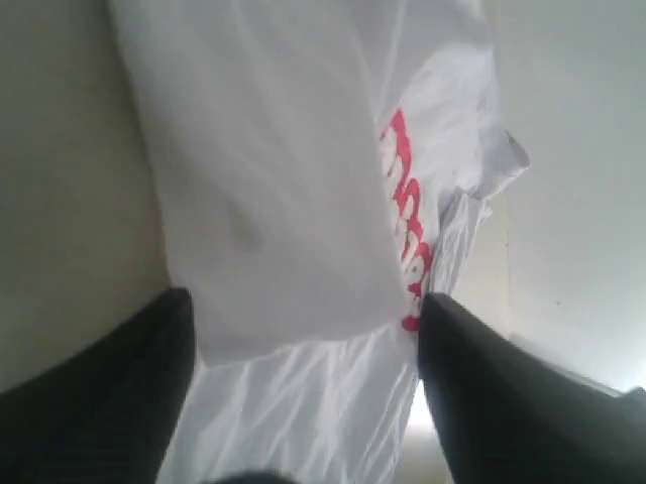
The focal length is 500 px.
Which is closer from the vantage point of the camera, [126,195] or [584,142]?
[126,195]

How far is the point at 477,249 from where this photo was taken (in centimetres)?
68.3

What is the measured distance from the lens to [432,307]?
108 mm

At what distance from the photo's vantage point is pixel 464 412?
3.62 inches

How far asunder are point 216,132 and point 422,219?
0.25 metres

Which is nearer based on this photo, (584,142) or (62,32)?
(62,32)

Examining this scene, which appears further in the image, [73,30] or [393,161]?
[393,161]

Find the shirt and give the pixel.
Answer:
[283, 150]

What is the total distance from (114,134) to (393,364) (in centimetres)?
32.4

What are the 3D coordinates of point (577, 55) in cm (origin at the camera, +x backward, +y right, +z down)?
(-41.7, 21.3, -13.5)

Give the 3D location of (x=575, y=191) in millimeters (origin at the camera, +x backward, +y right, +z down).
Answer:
(-642, 326, -35)

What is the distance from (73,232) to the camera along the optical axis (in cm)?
13.3

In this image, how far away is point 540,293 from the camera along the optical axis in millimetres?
1199

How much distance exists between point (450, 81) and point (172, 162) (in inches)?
7.47

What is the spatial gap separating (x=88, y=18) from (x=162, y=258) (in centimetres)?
7.4

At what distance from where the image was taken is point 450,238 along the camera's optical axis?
440 millimetres

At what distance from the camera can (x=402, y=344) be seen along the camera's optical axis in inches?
16.32

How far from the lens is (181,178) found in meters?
0.15
